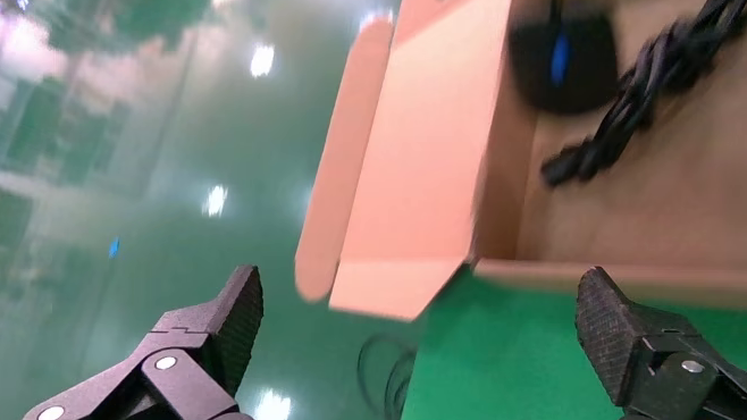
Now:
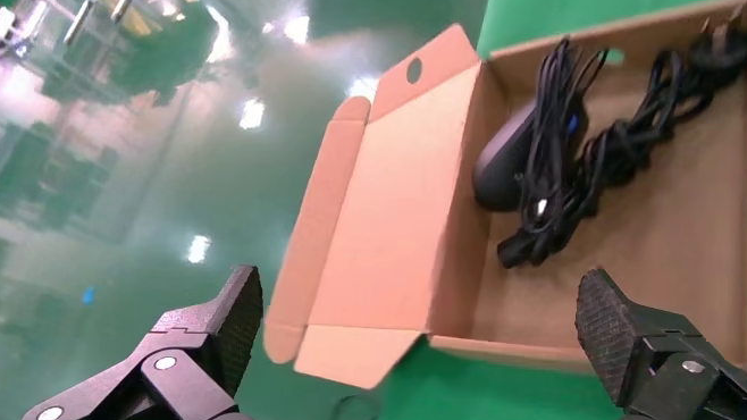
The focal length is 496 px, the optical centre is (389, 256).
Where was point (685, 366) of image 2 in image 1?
on the gripper
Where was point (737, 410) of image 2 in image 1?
on the gripper
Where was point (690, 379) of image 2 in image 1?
on the gripper
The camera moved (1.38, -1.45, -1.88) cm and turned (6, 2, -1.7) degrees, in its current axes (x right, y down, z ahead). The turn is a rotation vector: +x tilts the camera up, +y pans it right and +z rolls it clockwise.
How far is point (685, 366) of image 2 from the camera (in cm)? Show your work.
Match in image 1: it moves with the camera, so can't triangulate
Depth: about 10.3 cm
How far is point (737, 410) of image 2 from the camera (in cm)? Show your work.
Match in image 1: it moves with the camera, so can't triangulate
Depth: about 9.9 cm
